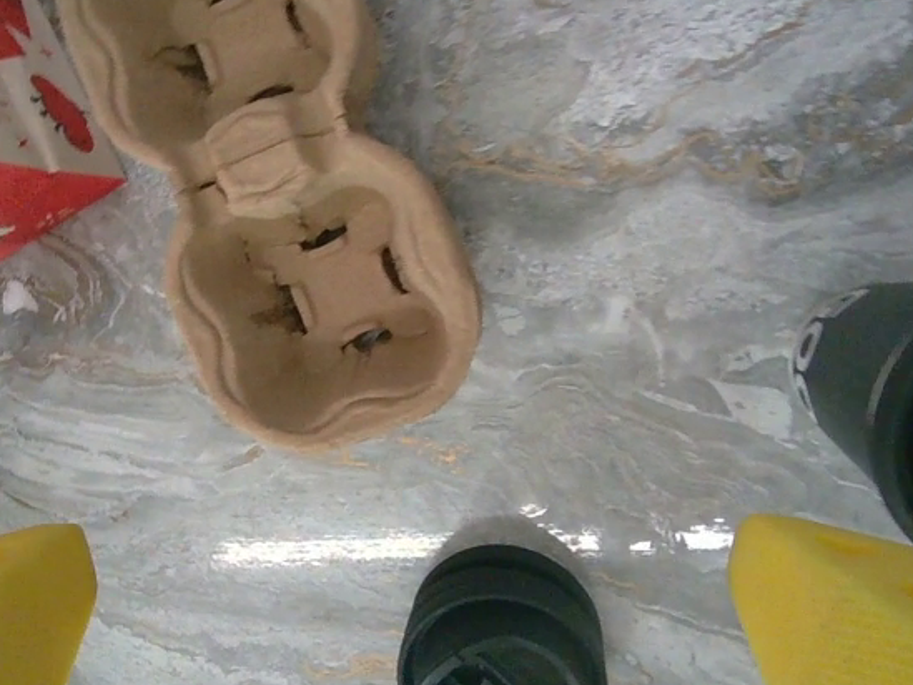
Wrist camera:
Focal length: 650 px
[request] In a horizontally flipped copy of this photo, which side of the brown pulp cup carrier would the black lid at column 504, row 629 be on: left or right?
[reply] left
[request] Suppose someone mistakenly exchanged the positions of the black cup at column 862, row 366 and the brown pulp cup carrier. Would the black cup end up on the left or right of the brown pulp cup carrier from this camera's view?
[reply] left
[request] If the brown pulp cup carrier and the black cup were lined up directly in front of the lens without changing how far each is from it, which would be at least partly hidden, the brown pulp cup carrier or the black cup?
[reply] the brown pulp cup carrier
[request] Scanning the image like a line of English text, which would you come to first, the black cup or the black lid?
[reply] the black lid
[request] Considering only the brown pulp cup carrier and the black cup, is the black cup in the foreground or the background?
[reply] the foreground
